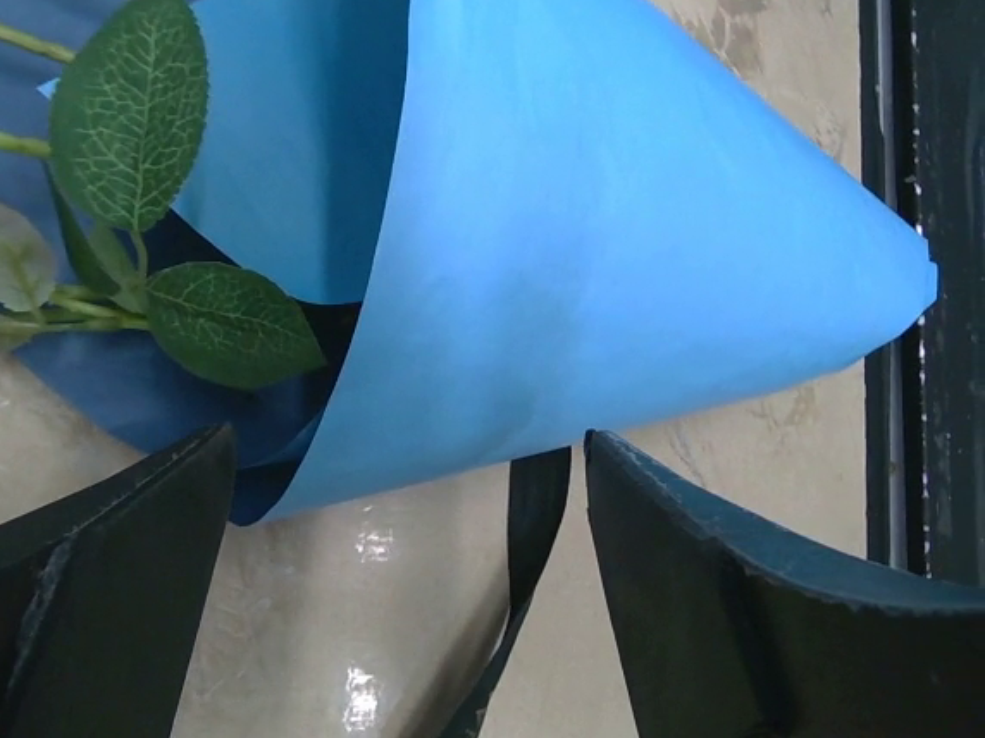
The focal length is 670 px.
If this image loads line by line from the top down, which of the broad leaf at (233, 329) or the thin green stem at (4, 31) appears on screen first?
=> the thin green stem
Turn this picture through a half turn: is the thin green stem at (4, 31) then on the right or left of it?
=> right
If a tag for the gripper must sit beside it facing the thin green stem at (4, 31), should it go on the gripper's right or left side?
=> left
